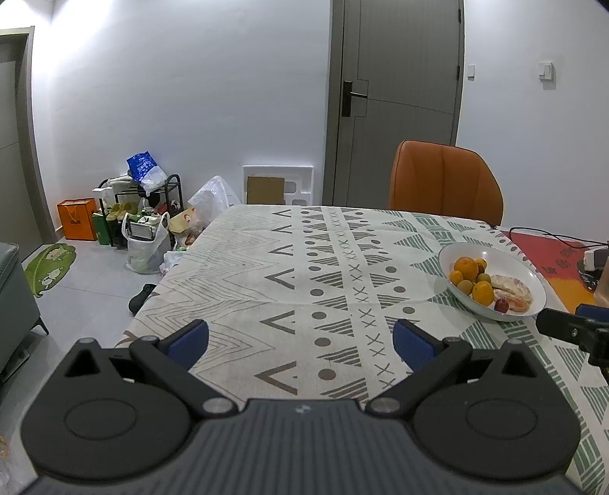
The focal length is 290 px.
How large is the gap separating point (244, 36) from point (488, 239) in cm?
174.5

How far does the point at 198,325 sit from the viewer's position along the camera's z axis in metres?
0.12

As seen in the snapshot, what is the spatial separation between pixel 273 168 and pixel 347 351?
64.48 inches

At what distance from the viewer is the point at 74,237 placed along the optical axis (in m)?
1.94

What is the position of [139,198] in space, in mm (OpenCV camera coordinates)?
(-1205, -367, 1819)

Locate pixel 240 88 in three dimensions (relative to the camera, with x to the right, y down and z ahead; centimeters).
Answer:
(-40.3, -101.0, 157.7)

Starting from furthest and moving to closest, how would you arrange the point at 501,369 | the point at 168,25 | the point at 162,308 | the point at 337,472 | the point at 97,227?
the point at 97,227
the point at 168,25
the point at 162,308
the point at 501,369
the point at 337,472

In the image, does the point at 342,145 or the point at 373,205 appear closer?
the point at 342,145

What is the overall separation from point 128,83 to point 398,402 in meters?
2.28

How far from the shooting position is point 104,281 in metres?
1.53

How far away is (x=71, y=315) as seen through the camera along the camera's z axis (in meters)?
1.23

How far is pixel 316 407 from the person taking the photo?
0.190ft

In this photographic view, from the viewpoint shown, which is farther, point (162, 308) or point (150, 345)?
point (162, 308)

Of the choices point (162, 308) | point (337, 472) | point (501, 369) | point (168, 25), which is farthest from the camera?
point (168, 25)

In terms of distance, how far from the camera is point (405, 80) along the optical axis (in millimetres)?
1519

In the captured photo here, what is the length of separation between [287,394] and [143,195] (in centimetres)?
193.7

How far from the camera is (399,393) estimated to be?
0.207 feet

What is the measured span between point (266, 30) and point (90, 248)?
6.876ft

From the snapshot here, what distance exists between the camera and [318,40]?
1421 millimetres

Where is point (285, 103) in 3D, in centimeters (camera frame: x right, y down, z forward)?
(-11.6, -90.0, 162.6)

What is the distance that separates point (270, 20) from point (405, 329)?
1.92 metres

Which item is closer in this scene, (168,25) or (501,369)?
(501,369)

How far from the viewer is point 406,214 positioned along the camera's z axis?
672mm
